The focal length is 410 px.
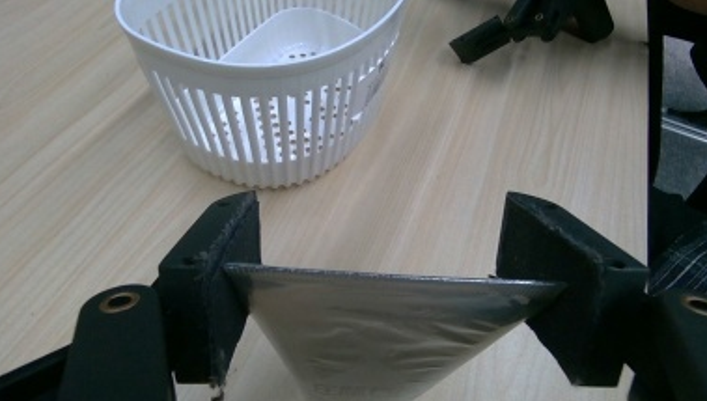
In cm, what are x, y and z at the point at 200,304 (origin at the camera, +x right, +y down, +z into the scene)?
(-2.5, 1.7, 6.7)

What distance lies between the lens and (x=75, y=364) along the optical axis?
0.052m

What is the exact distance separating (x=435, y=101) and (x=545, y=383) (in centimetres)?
19.5

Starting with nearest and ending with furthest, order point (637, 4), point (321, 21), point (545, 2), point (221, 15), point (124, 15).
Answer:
1. point (124, 15)
2. point (221, 15)
3. point (545, 2)
4. point (321, 21)
5. point (637, 4)

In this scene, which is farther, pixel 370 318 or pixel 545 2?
pixel 545 2

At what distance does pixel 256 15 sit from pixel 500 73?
19.4 centimetres

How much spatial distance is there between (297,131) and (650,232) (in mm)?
302

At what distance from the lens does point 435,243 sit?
0.239 meters

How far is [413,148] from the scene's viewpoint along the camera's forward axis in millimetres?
276

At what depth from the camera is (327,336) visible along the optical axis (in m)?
0.075

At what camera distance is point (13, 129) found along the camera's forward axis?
25.5cm

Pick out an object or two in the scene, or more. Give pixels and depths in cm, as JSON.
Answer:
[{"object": "basket", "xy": [267, 71], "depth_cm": 16.1}, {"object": "silvery grey tube", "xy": [374, 340], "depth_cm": 7.5}]

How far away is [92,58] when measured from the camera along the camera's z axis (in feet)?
0.968

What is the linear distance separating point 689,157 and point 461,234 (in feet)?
4.181

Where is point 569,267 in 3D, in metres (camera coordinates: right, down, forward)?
(0.039, 0.012, 0.074)

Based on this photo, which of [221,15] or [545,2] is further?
[545,2]

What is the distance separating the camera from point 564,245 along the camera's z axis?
0.077 metres

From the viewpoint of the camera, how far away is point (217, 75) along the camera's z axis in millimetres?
163
